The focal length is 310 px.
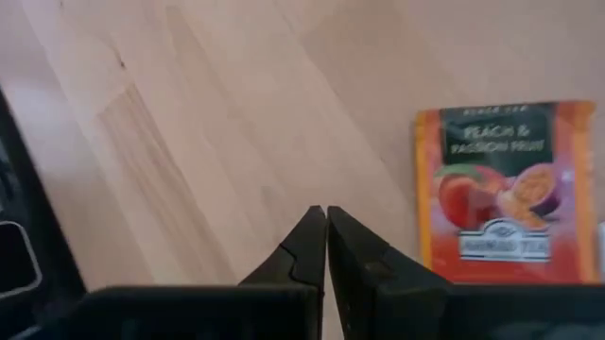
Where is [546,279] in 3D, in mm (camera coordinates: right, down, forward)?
(98, 43, 121)

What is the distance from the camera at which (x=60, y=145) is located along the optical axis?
195 millimetres

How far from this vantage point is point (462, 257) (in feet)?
0.422

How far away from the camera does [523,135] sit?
0.414 ft

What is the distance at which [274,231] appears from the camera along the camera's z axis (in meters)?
0.155

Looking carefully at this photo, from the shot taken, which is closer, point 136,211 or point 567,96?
point 567,96

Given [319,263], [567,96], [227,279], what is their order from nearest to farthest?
[319,263], [567,96], [227,279]

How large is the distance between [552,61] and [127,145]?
218 mm

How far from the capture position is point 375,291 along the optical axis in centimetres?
6.3

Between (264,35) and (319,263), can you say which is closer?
(319,263)

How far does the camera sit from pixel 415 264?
0.212 ft

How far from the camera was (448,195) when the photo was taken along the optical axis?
131mm

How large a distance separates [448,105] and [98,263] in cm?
20.9

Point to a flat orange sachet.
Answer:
(506, 193)

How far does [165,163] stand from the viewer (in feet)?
0.570

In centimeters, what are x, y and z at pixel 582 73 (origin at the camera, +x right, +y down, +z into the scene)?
(11.7, -4.0, 12.6)

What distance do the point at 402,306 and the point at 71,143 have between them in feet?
0.715

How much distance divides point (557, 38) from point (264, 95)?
133 millimetres
